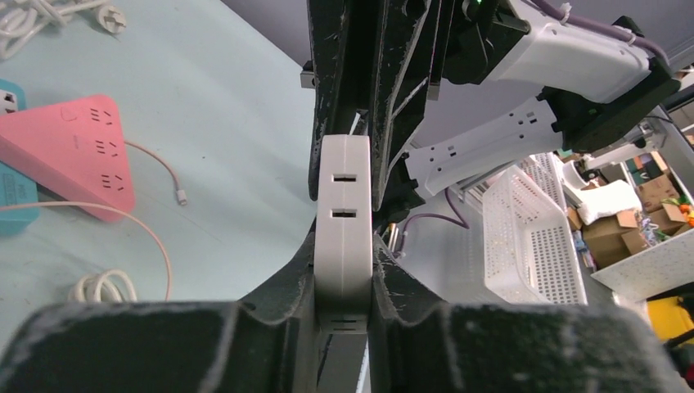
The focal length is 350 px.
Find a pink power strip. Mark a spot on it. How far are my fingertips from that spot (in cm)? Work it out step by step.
Where the fingertips would meet: pixel (345, 242), depth ≈ 14.9 cm
Pink power strip: pixel (61, 138), depth ≈ 34.6 cm
Ahead = object depth − fingertip depth = 34.6 − 14.9 = 19.7 cm
Right of the fingertips ≈ -28.5 cm
Down from the fingertips ≈ -7.7 cm
Total distance = √(ahead² + right² + down²) = √(19.7² + (-28.5)² + (-7.7)²) = 35.5 cm
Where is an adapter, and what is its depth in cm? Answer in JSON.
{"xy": [18, 186], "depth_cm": 32.3}
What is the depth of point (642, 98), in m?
0.354
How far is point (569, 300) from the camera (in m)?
0.785
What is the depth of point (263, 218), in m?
0.511
